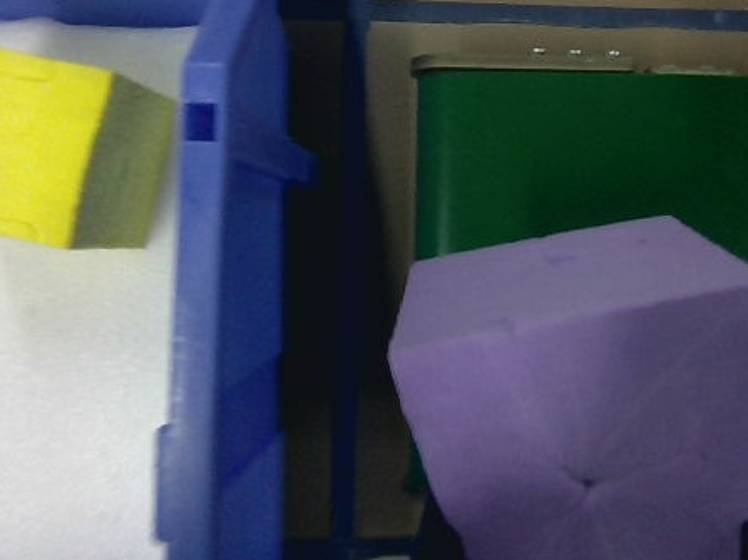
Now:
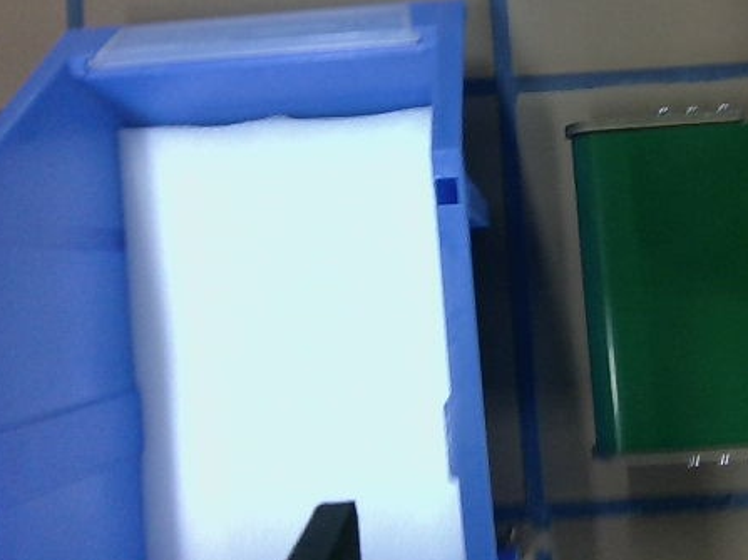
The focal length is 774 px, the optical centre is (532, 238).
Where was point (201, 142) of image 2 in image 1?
out of view
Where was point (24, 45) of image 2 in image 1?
out of view
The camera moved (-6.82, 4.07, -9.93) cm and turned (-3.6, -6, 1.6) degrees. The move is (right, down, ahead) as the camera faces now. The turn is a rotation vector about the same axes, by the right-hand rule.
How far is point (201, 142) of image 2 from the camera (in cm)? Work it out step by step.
In image 1: out of view, so can't triangulate
Depth ≈ 40.5 cm
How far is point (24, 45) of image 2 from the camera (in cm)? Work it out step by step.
In image 1: out of view, so can't triangulate
Depth ≈ 45.0 cm
